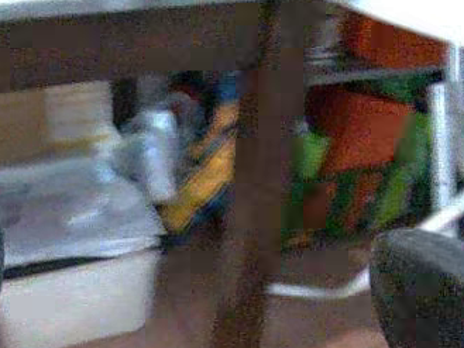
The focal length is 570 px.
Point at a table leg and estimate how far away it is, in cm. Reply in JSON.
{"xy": [272, 103], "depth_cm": 71.1}
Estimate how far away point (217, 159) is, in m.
1.050
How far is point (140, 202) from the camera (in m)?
1.074
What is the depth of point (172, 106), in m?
1.147
